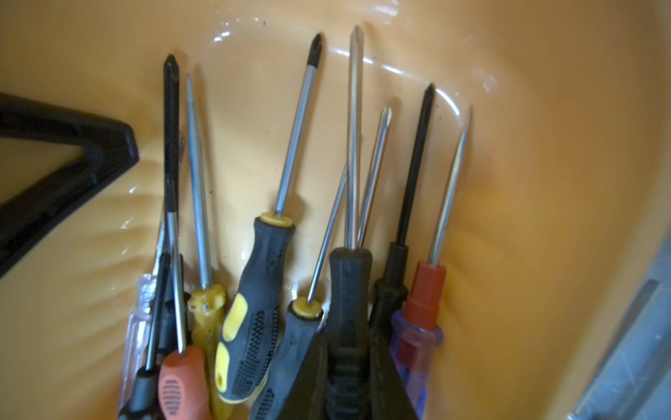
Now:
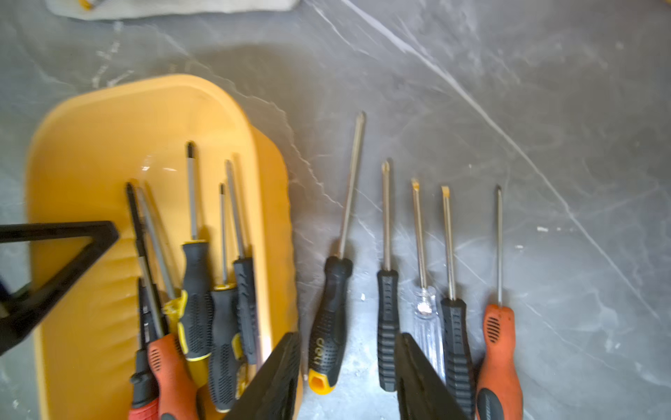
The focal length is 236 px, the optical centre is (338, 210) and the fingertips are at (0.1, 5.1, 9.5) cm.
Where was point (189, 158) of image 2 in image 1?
[310, 67]
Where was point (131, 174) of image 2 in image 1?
[182, 40]
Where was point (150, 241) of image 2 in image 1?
[185, 176]
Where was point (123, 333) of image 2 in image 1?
[107, 314]
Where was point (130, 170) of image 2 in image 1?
[186, 32]
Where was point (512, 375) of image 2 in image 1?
out of view
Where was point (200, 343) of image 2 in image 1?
[249, 385]
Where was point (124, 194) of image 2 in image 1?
[161, 75]
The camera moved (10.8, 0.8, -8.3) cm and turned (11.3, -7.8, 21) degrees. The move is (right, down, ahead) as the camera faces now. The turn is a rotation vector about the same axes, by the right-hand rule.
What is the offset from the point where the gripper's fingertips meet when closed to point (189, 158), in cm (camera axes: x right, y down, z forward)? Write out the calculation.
In image 1: (310, 67)
Lens distortion: small
Corrected for the turn = (310, 67) rotated by (-11.3, 7.8, -21) degrees = (306, 137)
Parallax in x = 306 - 189 = 117 px
Pixels from centre = 306 - 338 = -32 px
Depth = (focal length * move right - pixels from centre * move ahead) / parallax = (236 * 10.8 - (-32) * (-8.3)) / 117 = (2548.8 - 265.6) / 117 = 2283.2 / 117 = 19.5 cm
Right of the camera ~ -12.4 cm
Down from the camera ~ -4.0 cm
Offset = (right, down, depth) - fingertips = (-12.4, -4.0, 19.5) - (0.1, 5.1, 9.5) = (-12.5, -9.1, 10.0) cm
Between the fingers? no
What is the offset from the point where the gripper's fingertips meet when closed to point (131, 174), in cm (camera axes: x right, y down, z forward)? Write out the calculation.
In image 1: (182, 40)
Lens distortion: small
Corrected for the turn = (182, 40) rotated by (-11.3, 7.8, -21) degrees = (201, 161)
Parallax in x = 201 - 131 = 70 px
Pixels from centre = 201 - 338 = -137 px
Depth = (focal length * move right - pixels from centre * move ahead) / parallax = (236 * 10.8 - (-137) * (-8.3)) / 70 = (2548.8 - 1137.1) / 70 = 1411.7 / 70 = 20.2 cm
Right of the camera ~ -17.9 cm
Down from the camera ~ -2.9 cm
Offset = (right, down, depth) - fingertips = (-17.9, -2.9, 20.2) - (0.1, 5.1, 9.5) = (-18.0, -8.0, 10.7) cm
Between the fingers? no
